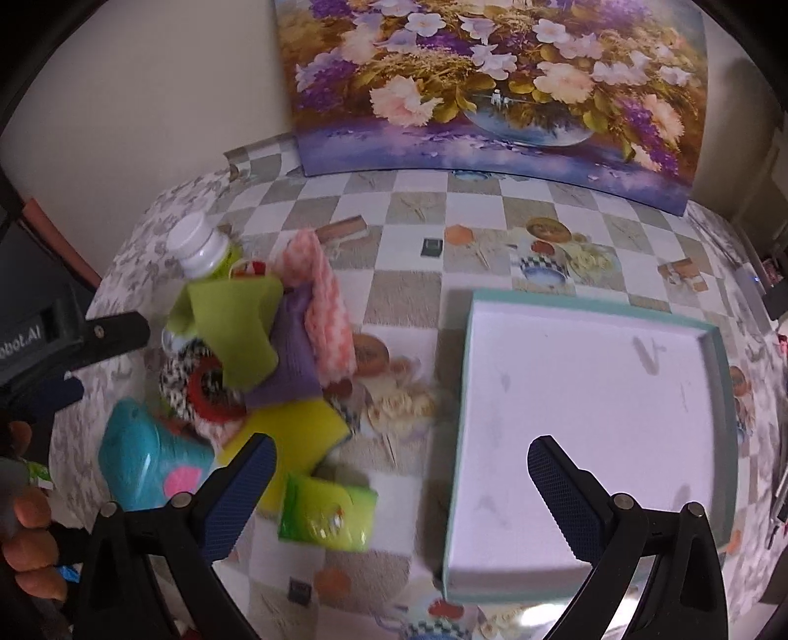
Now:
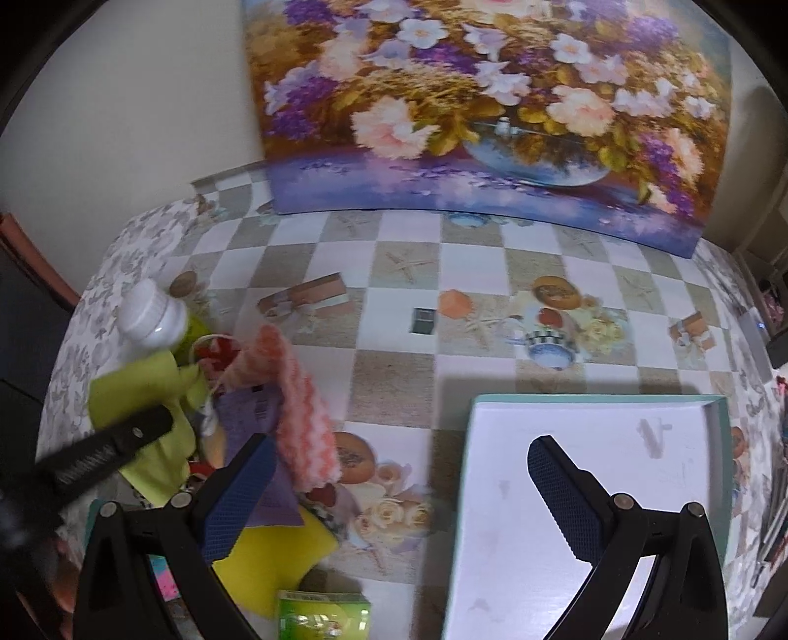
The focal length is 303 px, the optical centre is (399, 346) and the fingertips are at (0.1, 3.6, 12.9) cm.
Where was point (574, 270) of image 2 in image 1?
[564, 214]
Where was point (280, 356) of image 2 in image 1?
[314, 253]
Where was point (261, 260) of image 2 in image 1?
[292, 210]
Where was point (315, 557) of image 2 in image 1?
[328, 447]
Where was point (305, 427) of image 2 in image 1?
[328, 321]
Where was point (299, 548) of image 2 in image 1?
[313, 438]
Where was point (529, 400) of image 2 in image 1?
[523, 301]
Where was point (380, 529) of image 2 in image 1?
[390, 418]
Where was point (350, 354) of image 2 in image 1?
[369, 273]
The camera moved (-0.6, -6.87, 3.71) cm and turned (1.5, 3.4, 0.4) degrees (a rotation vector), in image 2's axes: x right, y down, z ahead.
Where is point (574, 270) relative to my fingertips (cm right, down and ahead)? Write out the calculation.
In image 1: (564, 214)
Lens distortion: too large to triangulate
Depth by eye ≈ 26.8 cm
Right of the camera ≈ 18.0 cm
Down from the camera ≈ -7.9 cm
Offset = (right, down, depth) - fingertips = (18.0, -7.9, 26.8) - (0.1, 3.6, 12.9) = (17.9, -11.5, 13.9) cm
Between the fingers? no
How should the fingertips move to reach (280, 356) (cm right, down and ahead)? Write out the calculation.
In image 1: (314, 253)
Lens distortion: small
Without the rotation = (314, 253) rotated by (-1.5, -3.4, -0.4) degrees = (294, 261)
Parallax in y = 261 - 356 = -95 px
Pixels from centre = 261 - 346 = -85 px
Depth = (focal length × move down - pixels from centre × move ahead) / parallax = (303 × (-6.87) - (-85) × 3.71) / (-95) = (-2081.61 - (-315.35)) / (-95) = -1766.26 / (-95) = 18.6 cm
Right of the camera ≈ -7.6 cm
Down from the camera ≈ 0.6 cm
Offset = (right, down, depth) - fingertips = (-7.6, 0.6, 18.6) - (0.1, 3.6, 12.9) = (-7.7, -3.0, 5.7) cm
Between the fingers? no
